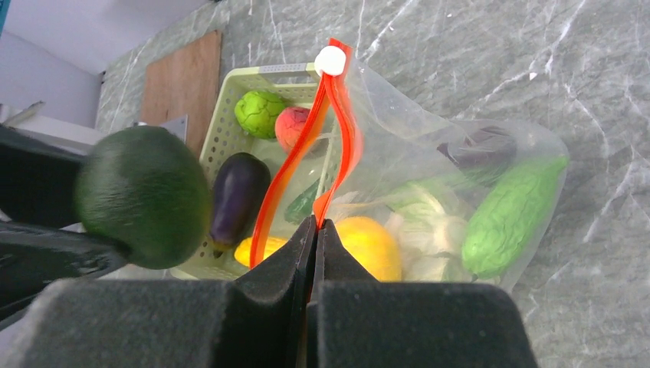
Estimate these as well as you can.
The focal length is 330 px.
Estimate the distance from the camera to the white slider seen at (330,60). Measure in meters. Tell me briefly. Somewhere near 0.172 m.
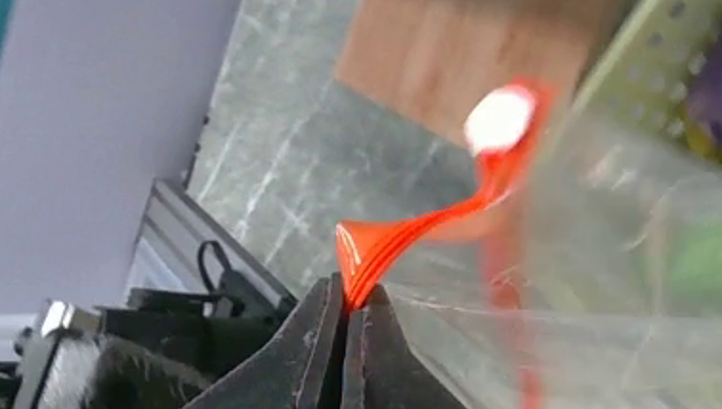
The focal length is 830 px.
Estimate the distance from the camera to pixel (356,369). Measure in meters. Tell me briefly. Somewhere near 0.100 m.
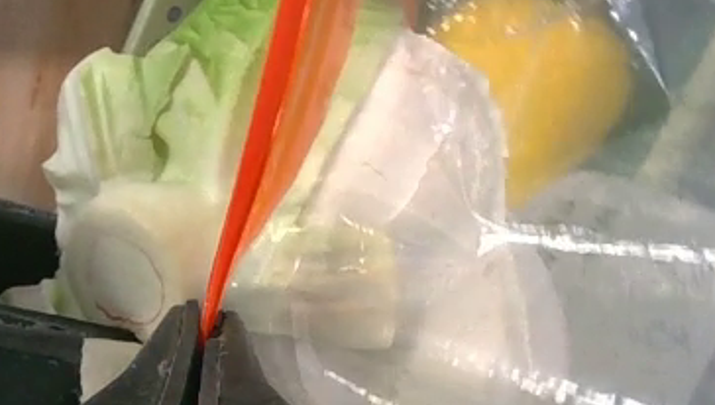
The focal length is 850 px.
Estimate the distance from the camera to pixel (678,77). Measure in meters. Tell me briefly. Somewhere near 0.331 m.
